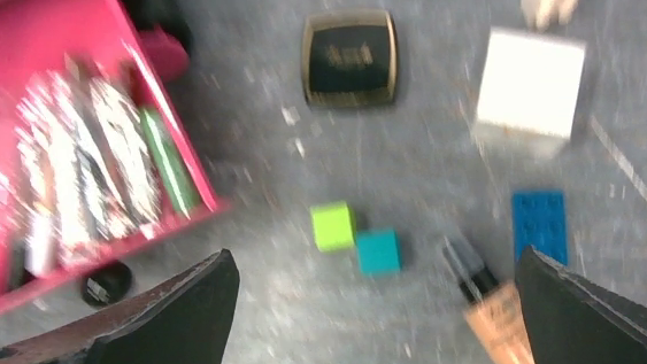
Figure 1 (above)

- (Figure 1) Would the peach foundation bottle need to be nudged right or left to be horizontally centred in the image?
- left
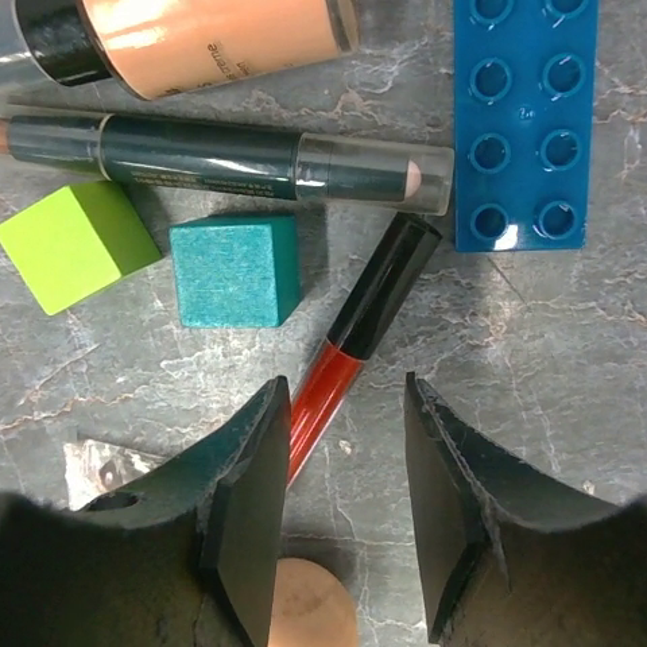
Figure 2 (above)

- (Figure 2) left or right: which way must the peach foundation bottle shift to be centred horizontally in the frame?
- right
